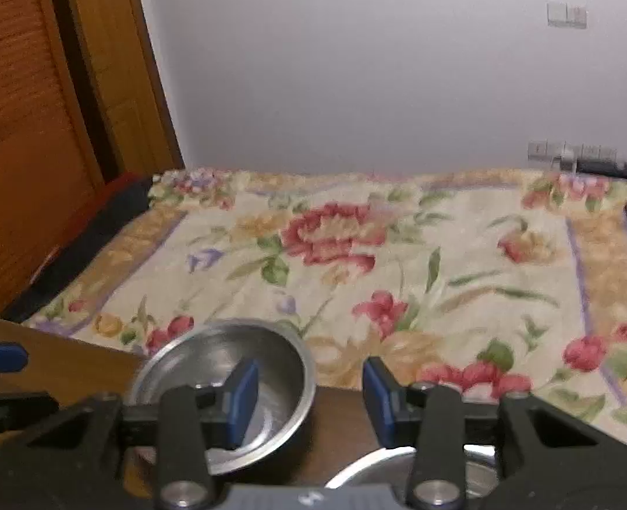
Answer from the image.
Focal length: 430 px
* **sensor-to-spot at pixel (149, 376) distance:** 10.0 inches
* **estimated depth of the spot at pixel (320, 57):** 67.6 inches
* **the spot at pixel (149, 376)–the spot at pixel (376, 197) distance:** 35.9 inches
